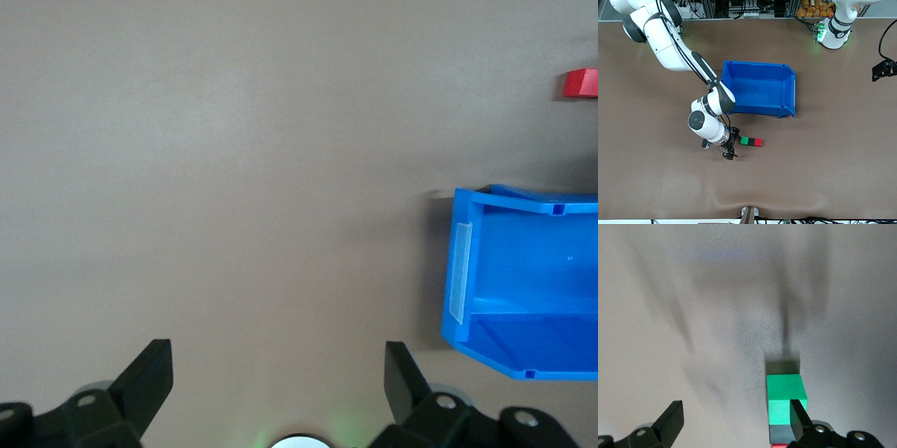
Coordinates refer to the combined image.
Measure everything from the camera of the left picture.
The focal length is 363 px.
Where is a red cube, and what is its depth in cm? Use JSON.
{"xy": [581, 83], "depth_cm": 47.3}
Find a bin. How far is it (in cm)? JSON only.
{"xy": [524, 280], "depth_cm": 57.2}
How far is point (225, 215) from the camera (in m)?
0.565
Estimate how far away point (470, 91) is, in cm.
50.7
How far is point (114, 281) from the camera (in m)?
0.600
